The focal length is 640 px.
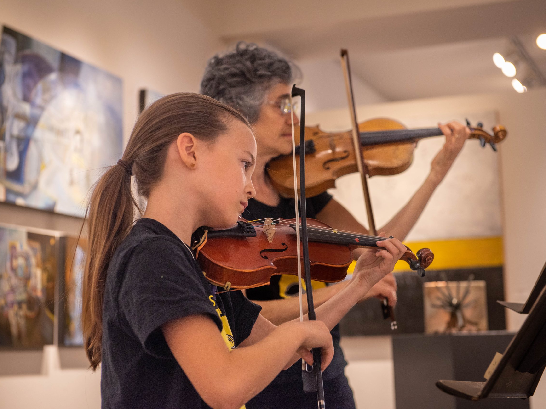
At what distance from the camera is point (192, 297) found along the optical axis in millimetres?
912

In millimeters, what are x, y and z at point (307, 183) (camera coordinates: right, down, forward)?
(96, -59, 1787)

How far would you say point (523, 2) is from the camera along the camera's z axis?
148 inches

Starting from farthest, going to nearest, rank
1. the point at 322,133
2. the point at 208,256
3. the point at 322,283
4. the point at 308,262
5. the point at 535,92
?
1. the point at 535,92
2. the point at 322,133
3. the point at 322,283
4. the point at 208,256
5. the point at 308,262

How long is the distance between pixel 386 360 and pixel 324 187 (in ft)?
9.11

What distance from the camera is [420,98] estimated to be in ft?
21.1

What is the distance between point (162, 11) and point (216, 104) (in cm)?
271

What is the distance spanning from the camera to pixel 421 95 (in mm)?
6568

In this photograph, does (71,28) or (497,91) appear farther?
(497,91)

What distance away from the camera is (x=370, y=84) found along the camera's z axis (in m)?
6.28

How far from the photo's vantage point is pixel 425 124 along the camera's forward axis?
4.36 meters

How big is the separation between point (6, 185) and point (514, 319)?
10.2 feet

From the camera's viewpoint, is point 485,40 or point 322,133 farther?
point 485,40

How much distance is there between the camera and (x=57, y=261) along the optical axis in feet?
8.58

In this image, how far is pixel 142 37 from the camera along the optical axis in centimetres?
345

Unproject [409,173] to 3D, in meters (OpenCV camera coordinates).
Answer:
(0.94, -0.22, 4.38)

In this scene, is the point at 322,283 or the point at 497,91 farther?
the point at 497,91

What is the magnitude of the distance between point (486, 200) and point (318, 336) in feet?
11.4

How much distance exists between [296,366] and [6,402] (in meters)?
1.38

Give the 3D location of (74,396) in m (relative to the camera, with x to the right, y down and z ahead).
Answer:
(-0.83, 0.80, 2.67)

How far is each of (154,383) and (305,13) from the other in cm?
351

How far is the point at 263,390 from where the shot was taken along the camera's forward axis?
1449mm

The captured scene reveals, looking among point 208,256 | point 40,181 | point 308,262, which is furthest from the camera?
point 40,181
